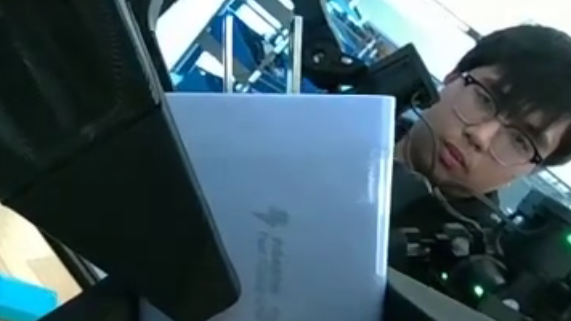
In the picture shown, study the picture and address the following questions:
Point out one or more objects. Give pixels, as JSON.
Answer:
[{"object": "person", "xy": [504, 111]}]

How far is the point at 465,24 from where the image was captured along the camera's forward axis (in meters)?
3.959

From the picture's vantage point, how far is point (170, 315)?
9.2 cm

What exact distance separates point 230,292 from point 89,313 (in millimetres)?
29

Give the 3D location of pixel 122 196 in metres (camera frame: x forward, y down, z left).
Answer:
(0.077, 0.005, 0.025)

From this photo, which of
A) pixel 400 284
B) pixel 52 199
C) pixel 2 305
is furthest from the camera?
pixel 2 305

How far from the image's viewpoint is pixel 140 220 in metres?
0.079

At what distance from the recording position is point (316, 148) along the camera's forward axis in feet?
0.352

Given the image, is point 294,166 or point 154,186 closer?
point 154,186

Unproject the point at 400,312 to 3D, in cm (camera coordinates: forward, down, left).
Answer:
(9.1, 2.6, -1.9)

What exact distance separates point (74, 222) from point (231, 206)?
1.35 inches

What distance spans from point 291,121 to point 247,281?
33 millimetres

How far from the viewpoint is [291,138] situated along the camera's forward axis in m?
0.107

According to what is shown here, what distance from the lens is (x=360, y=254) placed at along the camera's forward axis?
0.346ft

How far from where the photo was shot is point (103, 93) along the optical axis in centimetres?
7.1

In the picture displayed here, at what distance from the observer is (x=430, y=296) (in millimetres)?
93

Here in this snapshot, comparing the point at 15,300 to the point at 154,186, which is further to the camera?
the point at 15,300

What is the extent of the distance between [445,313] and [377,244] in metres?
0.024
